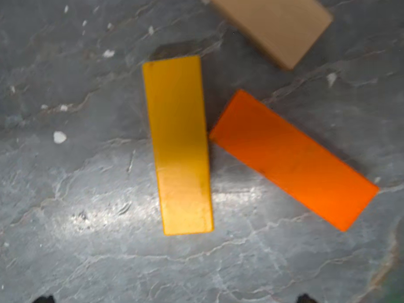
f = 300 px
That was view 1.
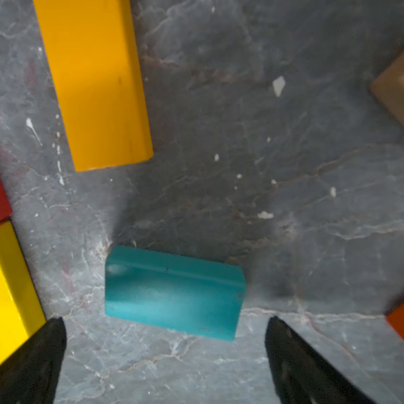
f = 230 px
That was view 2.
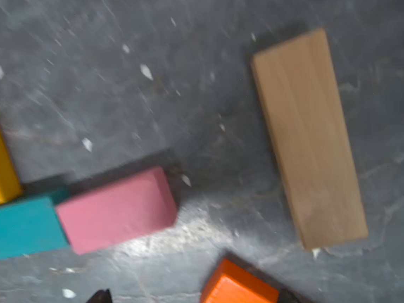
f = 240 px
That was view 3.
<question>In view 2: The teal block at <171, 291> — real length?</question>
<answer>At its longest, the teal block at <171, 291> measures roughly 6.0 centimeters.</answer>
